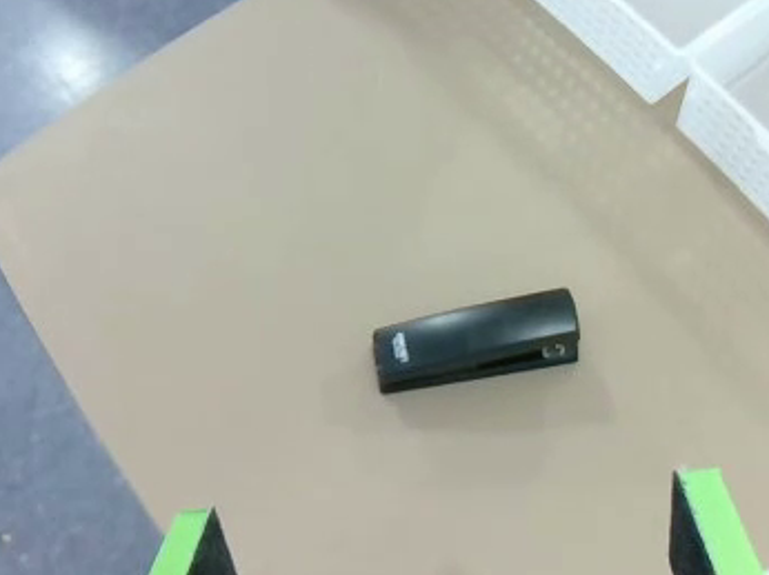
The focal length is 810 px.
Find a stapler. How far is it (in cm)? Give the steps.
Location: (474, 343)
Opposite edges: (374, 363), (579, 322)
Size in the image = √((579 - 374)² + (363 - 322)²) = 209 px
Real size ≈ 11.4 cm
Depth = focal length × real size / size in the image = 810 × 11.4 / 209 = 44.2 cm
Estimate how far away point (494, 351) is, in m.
0.436
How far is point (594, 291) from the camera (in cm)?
49.0
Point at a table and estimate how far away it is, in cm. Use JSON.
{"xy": [232, 180], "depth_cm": 52.6}
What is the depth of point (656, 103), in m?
0.542
